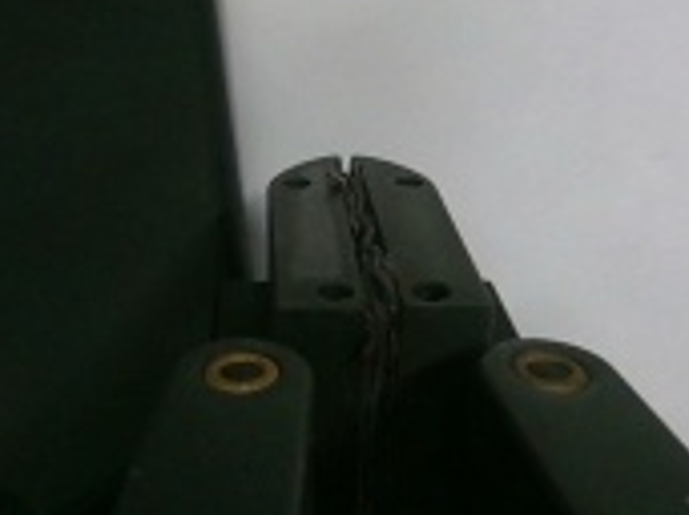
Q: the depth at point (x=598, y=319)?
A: 0.114 m.
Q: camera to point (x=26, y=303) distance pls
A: 0.091 m.
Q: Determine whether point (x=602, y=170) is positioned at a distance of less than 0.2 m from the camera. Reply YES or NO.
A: YES.
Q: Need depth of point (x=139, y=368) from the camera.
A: 0.090 m.
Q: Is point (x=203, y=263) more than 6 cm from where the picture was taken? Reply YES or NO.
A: YES.
